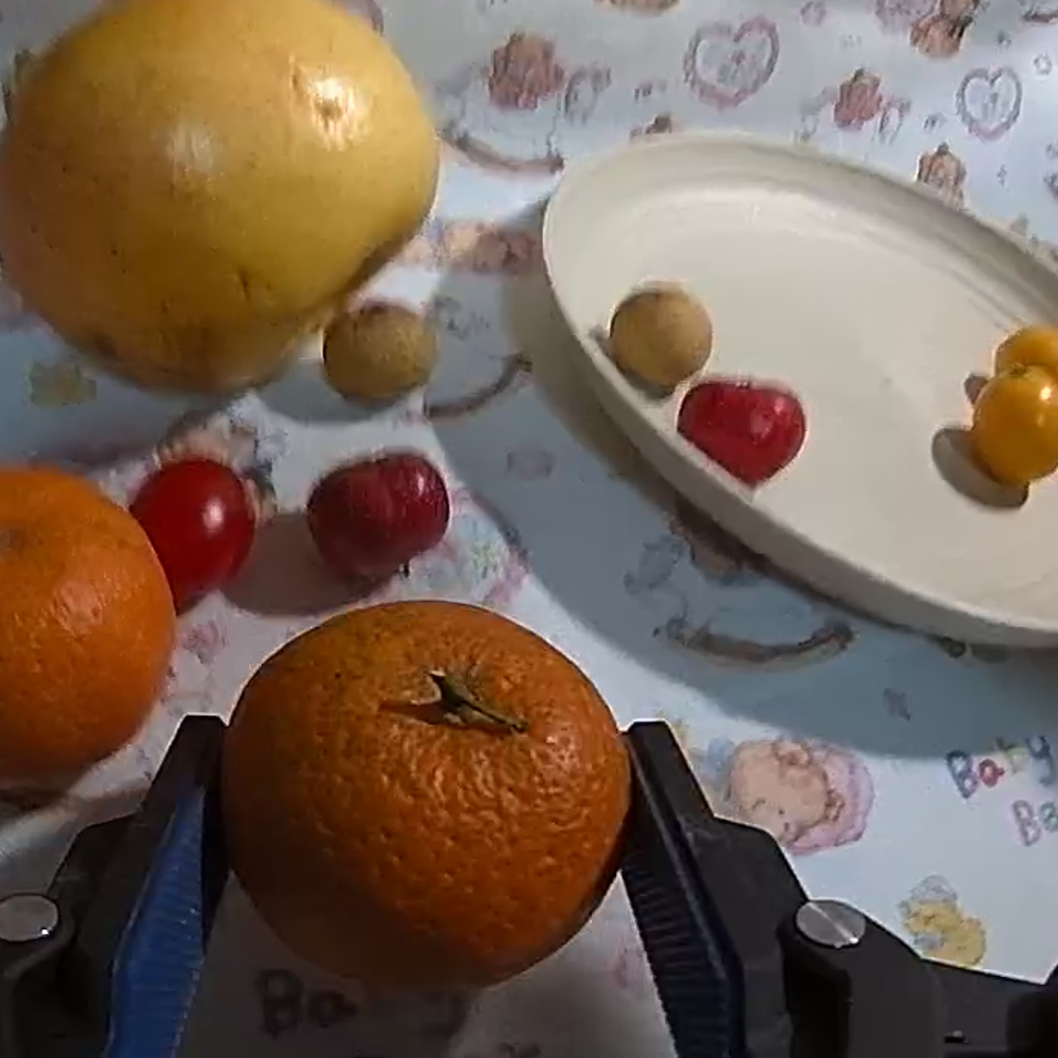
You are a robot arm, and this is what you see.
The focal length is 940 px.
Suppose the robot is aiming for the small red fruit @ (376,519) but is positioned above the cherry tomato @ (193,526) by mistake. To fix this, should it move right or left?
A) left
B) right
B

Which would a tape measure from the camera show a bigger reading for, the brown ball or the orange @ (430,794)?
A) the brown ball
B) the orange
A

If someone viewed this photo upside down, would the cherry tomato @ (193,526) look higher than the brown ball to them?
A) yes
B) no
A

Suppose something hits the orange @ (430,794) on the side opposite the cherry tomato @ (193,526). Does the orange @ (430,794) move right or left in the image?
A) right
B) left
B

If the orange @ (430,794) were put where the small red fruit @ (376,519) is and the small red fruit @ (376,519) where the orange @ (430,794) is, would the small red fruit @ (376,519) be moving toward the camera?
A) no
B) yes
B

